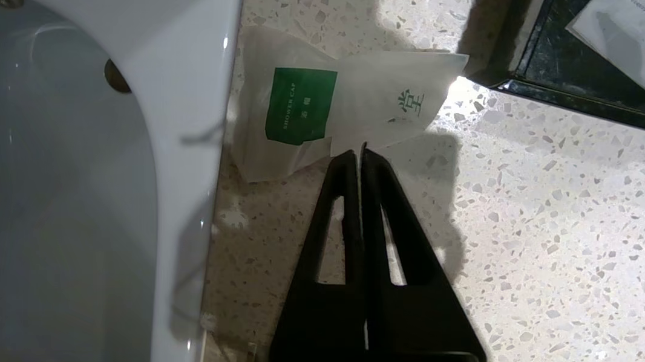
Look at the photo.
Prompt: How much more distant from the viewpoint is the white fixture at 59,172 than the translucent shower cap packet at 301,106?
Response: approximately 76.7 cm

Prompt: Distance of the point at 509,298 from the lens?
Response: approximately 19.1 cm

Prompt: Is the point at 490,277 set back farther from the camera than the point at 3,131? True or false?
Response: false

